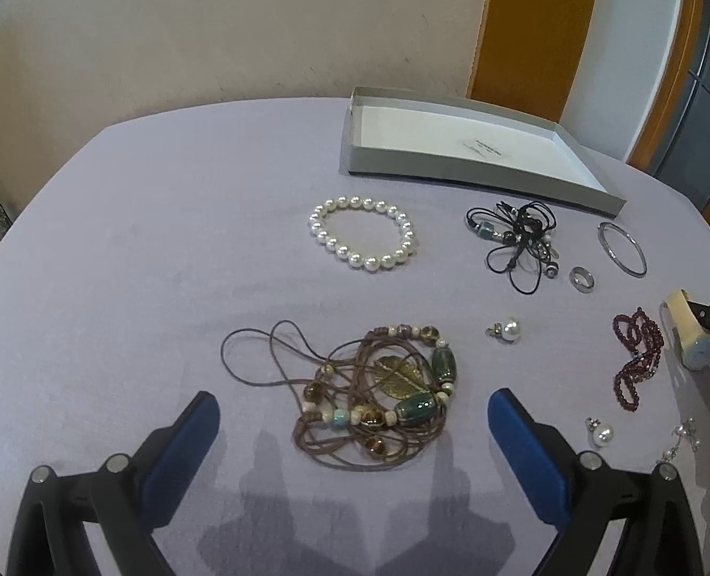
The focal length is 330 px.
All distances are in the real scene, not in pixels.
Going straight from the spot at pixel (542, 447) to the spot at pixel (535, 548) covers 8.4 cm.
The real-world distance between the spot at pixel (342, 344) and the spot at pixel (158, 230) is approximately 16.6 cm.
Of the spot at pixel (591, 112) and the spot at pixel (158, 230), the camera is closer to the spot at pixel (158, 230).
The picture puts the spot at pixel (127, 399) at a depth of 13.0 cm.
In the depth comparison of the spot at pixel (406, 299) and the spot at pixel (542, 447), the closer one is the spot at pixel (542, 447).
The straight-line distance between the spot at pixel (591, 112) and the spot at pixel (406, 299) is 52.6 cm.
